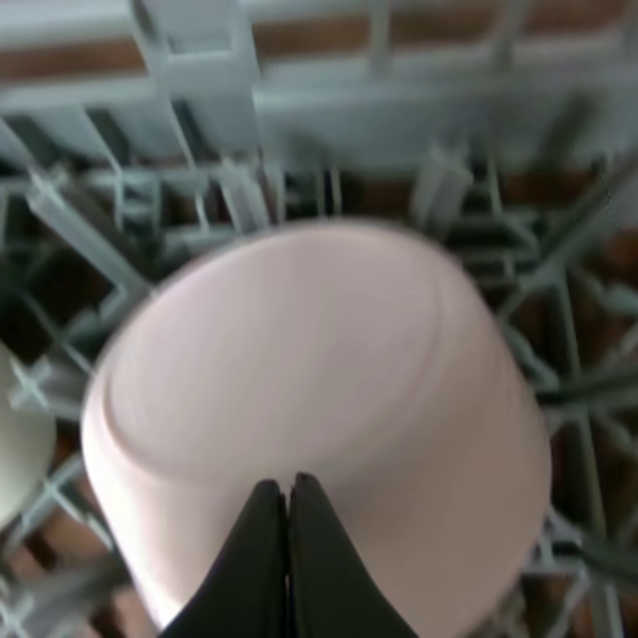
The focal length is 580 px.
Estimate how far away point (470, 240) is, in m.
0.217
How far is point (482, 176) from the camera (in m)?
0.223
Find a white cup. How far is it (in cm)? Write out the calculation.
Pixel: (312, 360)
Edges: (84, 417), (546, 436)
Span in pixels = √((546 - 84)² + (436 - 417)²) = 462 px
Physical span ≈ 10.6 cm
Depth = focal length · physical span / span in pixels = 580 · 10.6 / 462 = 13.3 cm
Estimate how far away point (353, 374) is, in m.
0.122
